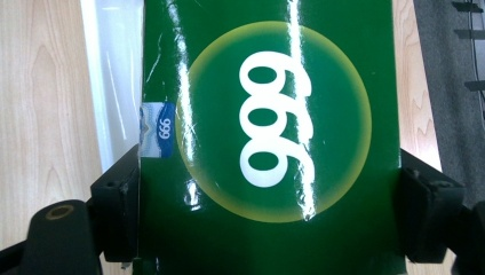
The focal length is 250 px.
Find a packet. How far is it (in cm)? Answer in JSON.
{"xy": [270, 134], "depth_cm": 7.3}
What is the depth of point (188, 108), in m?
0.073
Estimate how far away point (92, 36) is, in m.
0.268
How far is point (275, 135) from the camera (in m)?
0.074
